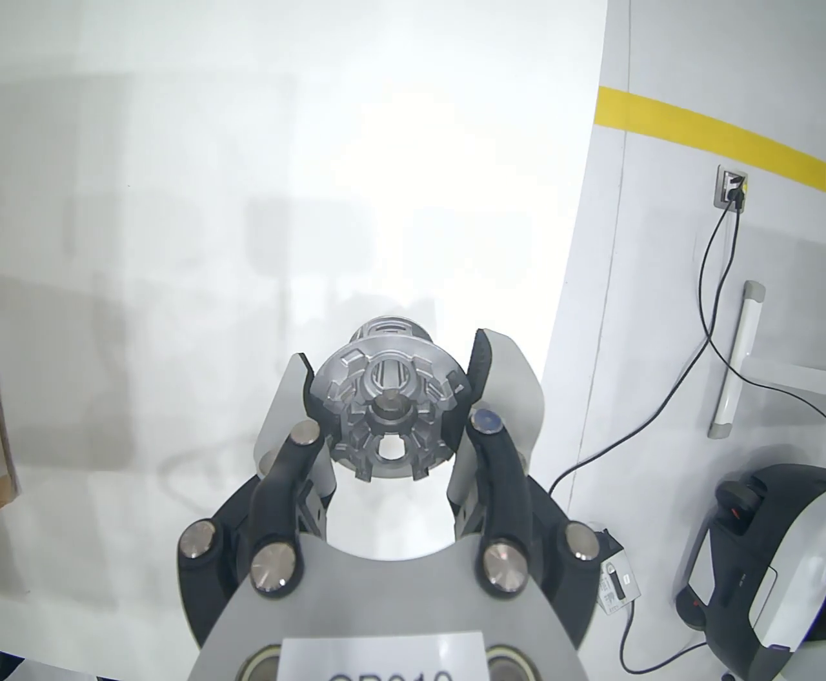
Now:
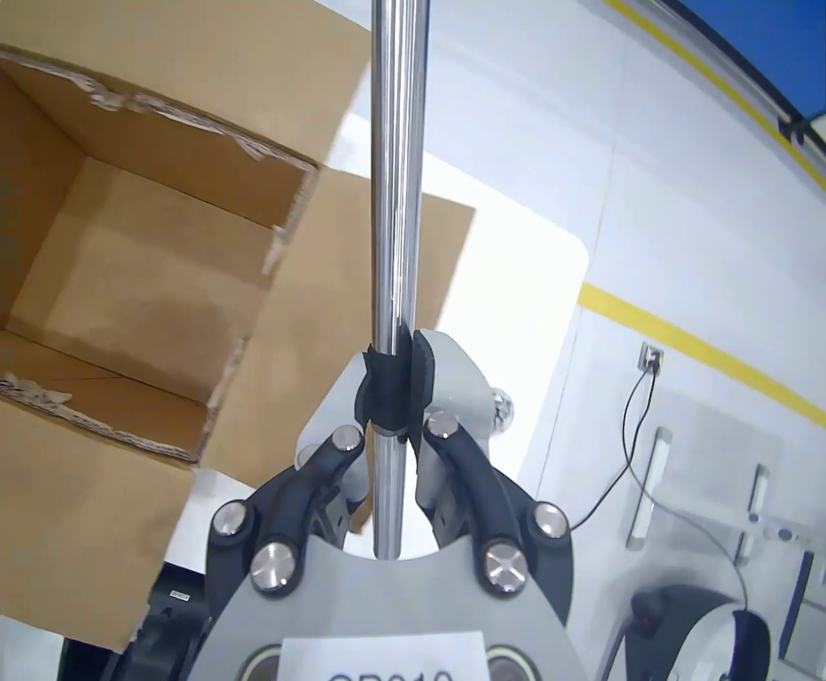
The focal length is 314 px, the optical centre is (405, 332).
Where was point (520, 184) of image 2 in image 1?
out of view
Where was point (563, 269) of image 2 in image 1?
out of view
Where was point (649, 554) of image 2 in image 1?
[737, 437]
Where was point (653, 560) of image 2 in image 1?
[742, 443]
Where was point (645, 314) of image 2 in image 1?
[718, 126]
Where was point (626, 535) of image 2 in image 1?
[708, 423]
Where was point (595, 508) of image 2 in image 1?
[667, 400]
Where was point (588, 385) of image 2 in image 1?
[646, 246]
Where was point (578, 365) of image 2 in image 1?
[628, 222]
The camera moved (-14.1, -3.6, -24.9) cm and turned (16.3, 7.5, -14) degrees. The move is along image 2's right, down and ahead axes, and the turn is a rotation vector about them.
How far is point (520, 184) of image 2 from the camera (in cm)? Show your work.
Same point in image 1: out of view, so can't triangulate
Depth by eye ≈ 119.1 cm
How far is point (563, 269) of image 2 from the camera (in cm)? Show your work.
Same point in image 1: out of view, so can't triangulate
Depth by eye ≈ 46.5 cm
